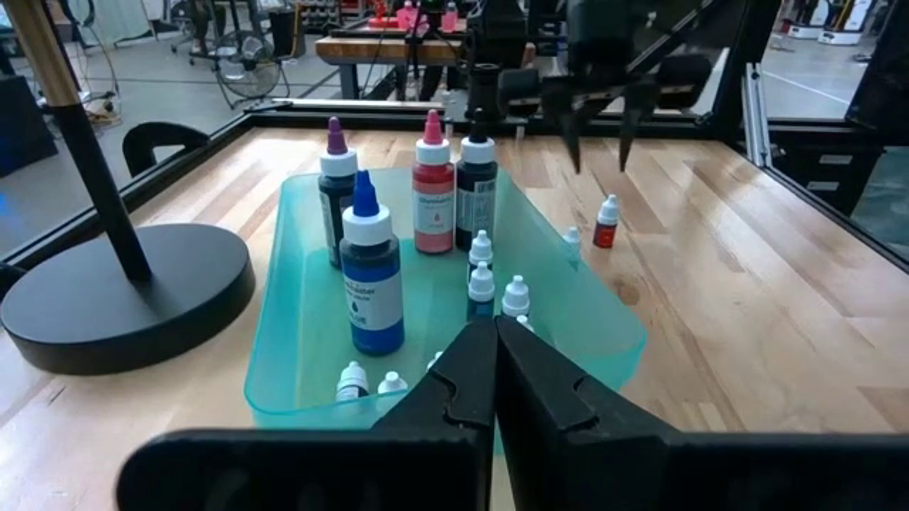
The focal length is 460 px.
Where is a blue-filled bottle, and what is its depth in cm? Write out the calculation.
Location: (372, 270)
Edges: (341, 265), (399, 260)
Apparent size = √((399 - 341)² + (265 - 260)²) = 58 px
Actual size ≈ 3.3 cm
Depth = focal length · actual size / apparent size = 460 · 3.3 / 58 = 26.2 cm
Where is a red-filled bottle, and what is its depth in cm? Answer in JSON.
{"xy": [433, 195], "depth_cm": 37.3}
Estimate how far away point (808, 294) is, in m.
0.364
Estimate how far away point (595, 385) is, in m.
0.071
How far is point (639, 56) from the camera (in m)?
0.413
